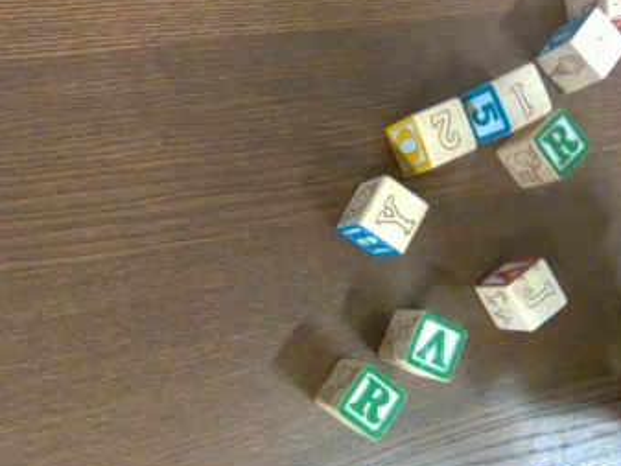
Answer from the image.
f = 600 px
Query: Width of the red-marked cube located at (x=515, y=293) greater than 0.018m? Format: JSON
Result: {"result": true}
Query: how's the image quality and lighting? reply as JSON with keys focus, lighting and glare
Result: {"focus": "slightly soft, but large markings are readable", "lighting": "moderate, with soft shadows", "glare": "bright patch in the bottom right corner"}
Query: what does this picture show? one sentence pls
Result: Several wooden alphabet blocks with letters, numbers and pictures are scattered on a brown wood-grain surface, mostly towards the right side.
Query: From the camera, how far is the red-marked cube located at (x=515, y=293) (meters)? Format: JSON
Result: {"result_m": 0.326}
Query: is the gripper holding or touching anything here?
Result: No, nothing is seen being held or touched, and no gripper fingers are clearly in view.
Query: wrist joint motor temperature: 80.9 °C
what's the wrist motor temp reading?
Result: The wrist joint motor temperature reads 80.9 °C.
